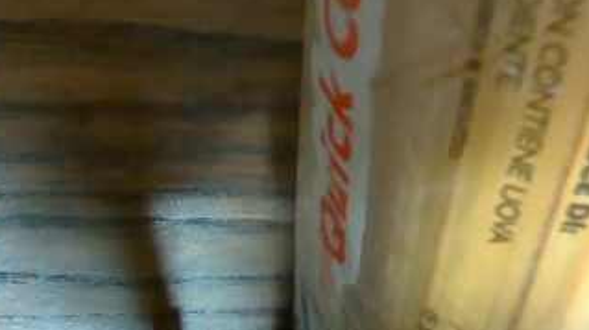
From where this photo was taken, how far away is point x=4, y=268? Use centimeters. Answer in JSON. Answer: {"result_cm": 7.6}
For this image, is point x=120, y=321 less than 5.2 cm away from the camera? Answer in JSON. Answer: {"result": false}
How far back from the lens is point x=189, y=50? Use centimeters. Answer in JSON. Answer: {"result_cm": 6.6}
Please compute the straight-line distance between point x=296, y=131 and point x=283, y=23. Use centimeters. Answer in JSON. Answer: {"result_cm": 1.4}
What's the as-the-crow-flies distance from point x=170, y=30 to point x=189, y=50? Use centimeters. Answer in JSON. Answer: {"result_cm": 0.3}
